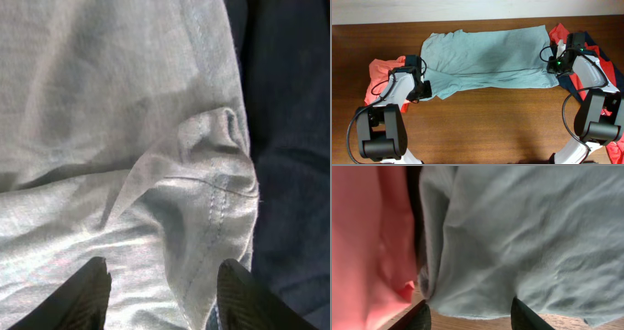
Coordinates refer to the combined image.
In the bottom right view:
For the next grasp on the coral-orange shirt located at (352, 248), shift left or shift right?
Left, I think.
